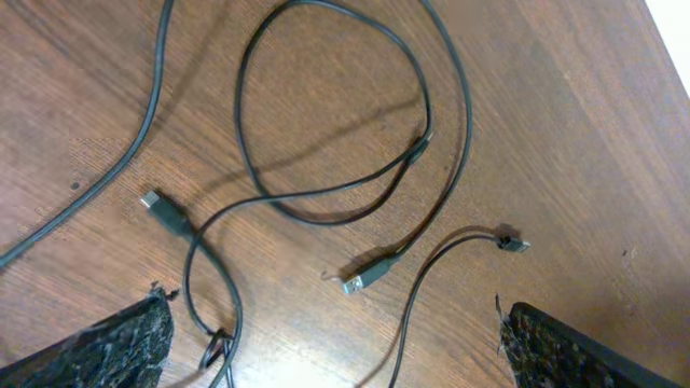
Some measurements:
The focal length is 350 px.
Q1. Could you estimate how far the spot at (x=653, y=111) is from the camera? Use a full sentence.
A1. Looking through the camera, the spot at (x=653, y=111) is about 40 centimeters away.

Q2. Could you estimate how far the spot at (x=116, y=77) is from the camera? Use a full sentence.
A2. Looking through the camera, the spot at (x=116, y=77) is about 19 centimeters away.

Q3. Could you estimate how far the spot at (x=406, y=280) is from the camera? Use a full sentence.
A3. Looking through the camera, the spot at (x=406, y=280) is about 29 centimeters away.

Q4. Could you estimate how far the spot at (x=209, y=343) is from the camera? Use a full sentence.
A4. Looking through the camera, the spot at (x=209, y=343) is about 23 centimeters away.

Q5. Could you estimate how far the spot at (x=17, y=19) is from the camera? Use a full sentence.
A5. Looking through the camera, the spot at (x=17, y=19) is about 17 centimeters away.

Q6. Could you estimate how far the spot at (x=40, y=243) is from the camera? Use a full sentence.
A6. Looking through the camera, the spot at (x=40, y=243) is about 19 centimeters away.

